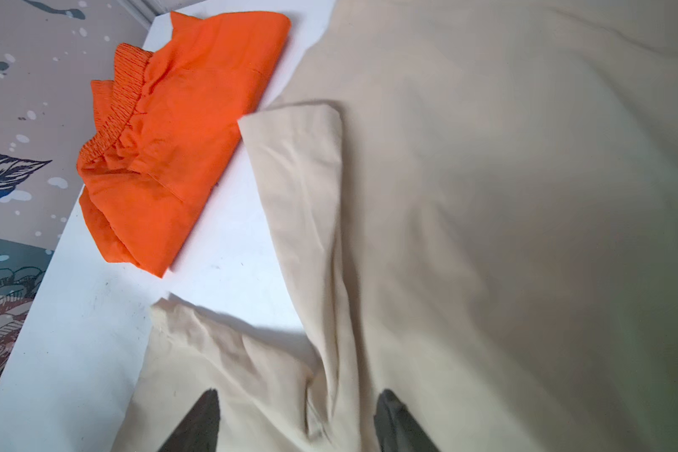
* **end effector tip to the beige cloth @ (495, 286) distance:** 13.5cm
